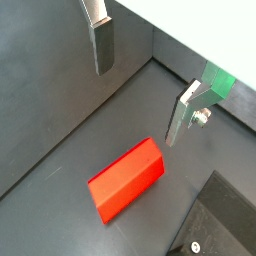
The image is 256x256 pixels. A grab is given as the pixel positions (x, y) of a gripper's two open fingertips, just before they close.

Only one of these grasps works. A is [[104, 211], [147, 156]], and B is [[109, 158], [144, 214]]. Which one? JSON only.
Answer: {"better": "B", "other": "too_narrow"}

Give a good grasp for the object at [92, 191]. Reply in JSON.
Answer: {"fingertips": [[119, 155], [136, 214]]}

